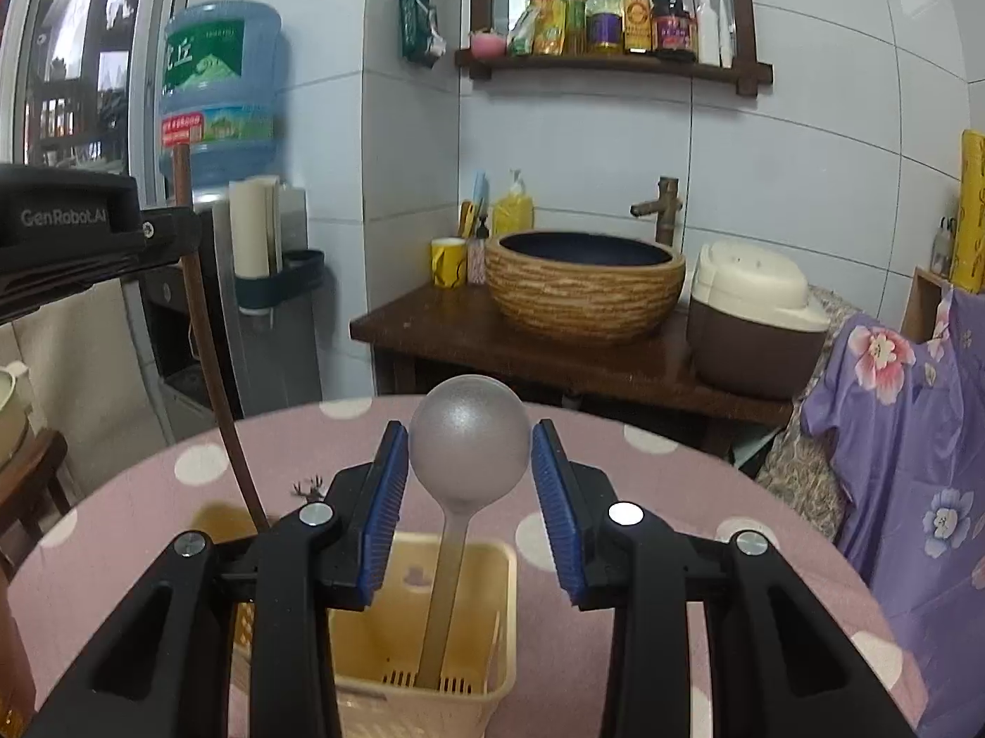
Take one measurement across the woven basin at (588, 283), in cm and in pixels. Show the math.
Real size: about 34.5 cm
Opposite edges: (485, 280), (679, 297)
Apparent size = sqrt((679 - 485)^2 + (297 - 280)^2) = 195 px
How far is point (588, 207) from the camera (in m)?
1.016
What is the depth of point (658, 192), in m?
0.930
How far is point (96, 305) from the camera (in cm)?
70.3
